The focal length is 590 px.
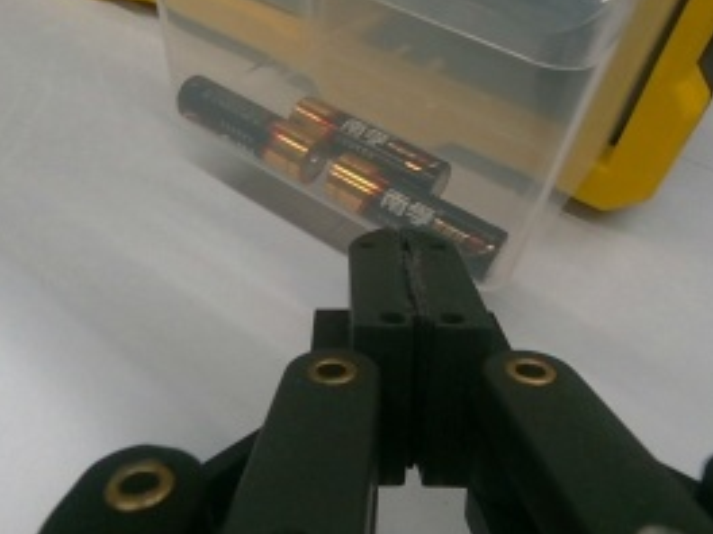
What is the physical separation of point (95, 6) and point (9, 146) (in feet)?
0.39

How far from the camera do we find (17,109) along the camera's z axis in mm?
219

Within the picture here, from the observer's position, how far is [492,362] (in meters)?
0.07

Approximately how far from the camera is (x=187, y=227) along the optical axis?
0.611 ft

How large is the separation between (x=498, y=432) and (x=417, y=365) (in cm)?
1.7

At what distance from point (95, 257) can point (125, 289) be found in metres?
0.02

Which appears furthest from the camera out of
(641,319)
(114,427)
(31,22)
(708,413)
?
(31,22)

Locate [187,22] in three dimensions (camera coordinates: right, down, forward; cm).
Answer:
(-4.6, -6.6, 15.7)

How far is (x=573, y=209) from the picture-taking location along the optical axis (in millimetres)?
212

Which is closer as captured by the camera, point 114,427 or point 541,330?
point 114,427

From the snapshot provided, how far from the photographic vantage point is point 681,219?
21.6 cm

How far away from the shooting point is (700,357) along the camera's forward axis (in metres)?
0.17

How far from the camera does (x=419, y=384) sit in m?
0.08

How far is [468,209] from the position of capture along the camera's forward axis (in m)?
0.14

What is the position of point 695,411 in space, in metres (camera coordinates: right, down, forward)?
(0.091, 0.039, 0.158)

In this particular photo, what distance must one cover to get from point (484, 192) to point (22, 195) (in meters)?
0.15

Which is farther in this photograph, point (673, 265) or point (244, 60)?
point (673, 265)

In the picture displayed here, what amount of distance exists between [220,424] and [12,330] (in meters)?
0.06

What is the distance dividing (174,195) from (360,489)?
6.34 inches

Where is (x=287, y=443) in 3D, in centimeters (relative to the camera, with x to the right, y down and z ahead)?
(-0.7, 1.8, 6.0)

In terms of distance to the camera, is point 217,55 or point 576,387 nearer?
point 576,387

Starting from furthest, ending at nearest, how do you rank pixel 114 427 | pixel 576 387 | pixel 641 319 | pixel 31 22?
pixel 31 22
pixel 641 319
pixel 114 427
pixel 576 387

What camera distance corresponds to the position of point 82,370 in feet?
0.48
